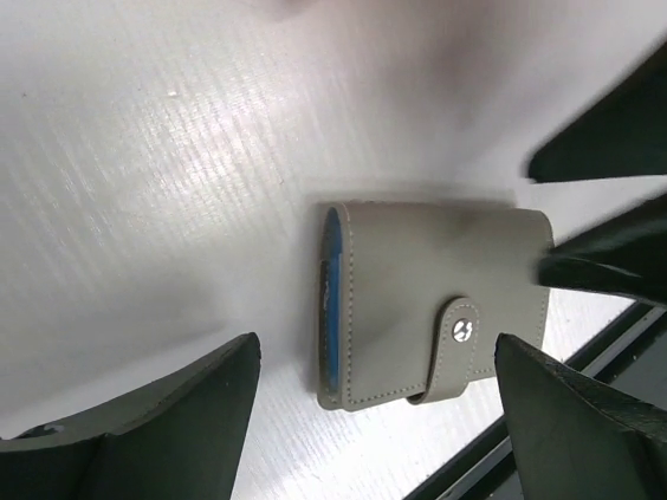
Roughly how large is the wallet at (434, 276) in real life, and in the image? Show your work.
Physical size ≈ 7.8 cm
Edges: (431, 402), (437, 205)
Apparent size = √((437 - 431)² + (402 - 205)²) = 197 px
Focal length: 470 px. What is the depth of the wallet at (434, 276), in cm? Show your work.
Distance from the camera = focal length · physical size / apparent size = 470 · 7.8 / 197 = 18.6 cm
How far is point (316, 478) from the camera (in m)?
0.19
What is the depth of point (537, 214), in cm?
20.2
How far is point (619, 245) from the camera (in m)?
0.12
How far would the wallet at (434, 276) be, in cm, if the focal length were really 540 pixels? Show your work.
Distance from the camera = focal length · physical size / apparent size = 540 · 7.8 / 197 = 21.4 cm
